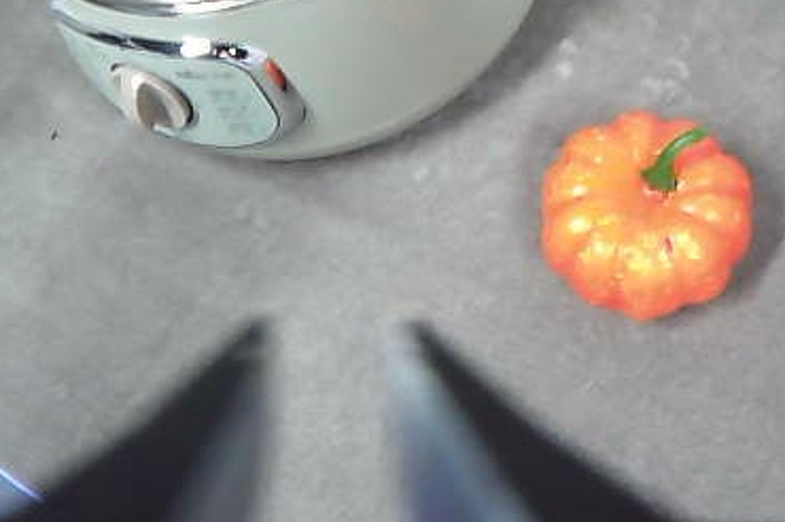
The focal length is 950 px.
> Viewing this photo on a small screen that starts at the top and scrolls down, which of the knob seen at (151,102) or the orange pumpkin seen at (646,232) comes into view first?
the knob
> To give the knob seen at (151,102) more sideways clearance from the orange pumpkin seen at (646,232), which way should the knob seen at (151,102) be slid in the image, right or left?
left
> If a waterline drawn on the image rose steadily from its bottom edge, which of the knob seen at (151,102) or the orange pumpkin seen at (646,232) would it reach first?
the orange pumpkin
